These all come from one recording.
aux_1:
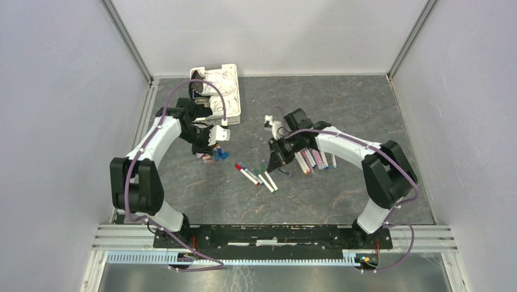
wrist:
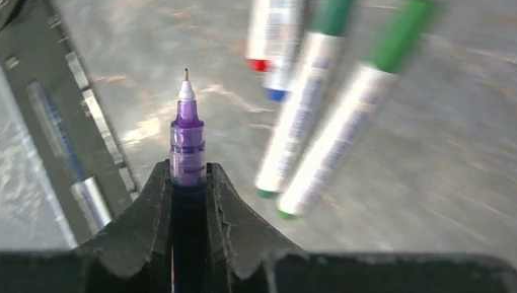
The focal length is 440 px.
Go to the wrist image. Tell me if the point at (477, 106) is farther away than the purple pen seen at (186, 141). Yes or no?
yes
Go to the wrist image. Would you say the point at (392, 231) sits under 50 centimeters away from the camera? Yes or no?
yes
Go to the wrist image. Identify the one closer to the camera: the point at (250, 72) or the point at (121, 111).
point at (250, 72)
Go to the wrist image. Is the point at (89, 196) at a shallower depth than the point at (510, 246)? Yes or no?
no
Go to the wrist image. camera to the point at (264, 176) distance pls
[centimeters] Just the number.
23.7
